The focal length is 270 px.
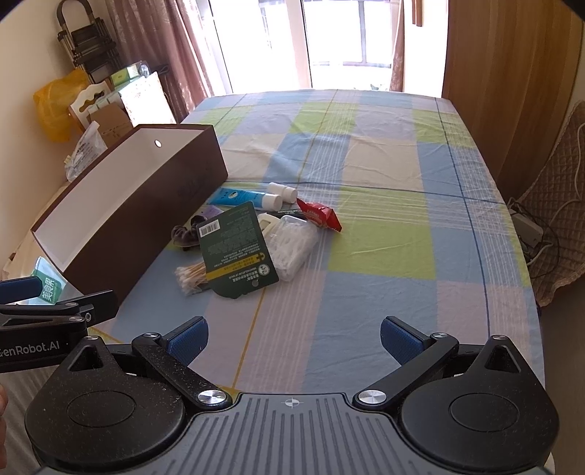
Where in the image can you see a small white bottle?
[282, 192]

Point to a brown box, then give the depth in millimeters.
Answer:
(139,219), 355 millimeters

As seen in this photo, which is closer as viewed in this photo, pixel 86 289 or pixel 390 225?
pixel 86 289

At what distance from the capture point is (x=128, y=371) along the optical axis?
0.075 metres

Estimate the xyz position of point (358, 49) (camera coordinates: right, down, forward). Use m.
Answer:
(0.484, -1.481, 1.541)

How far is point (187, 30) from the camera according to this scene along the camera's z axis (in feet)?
3.857

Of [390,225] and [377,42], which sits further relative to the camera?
[377,42]

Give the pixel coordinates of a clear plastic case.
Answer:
(294,245)

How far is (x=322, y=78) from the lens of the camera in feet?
5.952

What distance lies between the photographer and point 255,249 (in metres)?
0.336

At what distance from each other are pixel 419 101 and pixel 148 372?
33.09 inches

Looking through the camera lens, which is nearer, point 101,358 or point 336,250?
point 101,358

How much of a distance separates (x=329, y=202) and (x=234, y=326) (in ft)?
0.802

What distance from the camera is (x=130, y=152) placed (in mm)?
515

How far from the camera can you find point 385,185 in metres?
0.444

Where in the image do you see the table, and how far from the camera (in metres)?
[402,219], 0.393 metres

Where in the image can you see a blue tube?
(238, 197)

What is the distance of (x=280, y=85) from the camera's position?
1.792 meters

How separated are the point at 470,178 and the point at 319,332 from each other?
410 mm

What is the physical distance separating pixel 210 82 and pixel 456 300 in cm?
188.4

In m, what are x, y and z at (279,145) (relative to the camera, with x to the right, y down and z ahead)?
(-0.027, -0.229, 0.556)

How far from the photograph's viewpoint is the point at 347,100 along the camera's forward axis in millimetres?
662

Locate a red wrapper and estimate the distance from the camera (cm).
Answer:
(322, 217), 35.4 cm
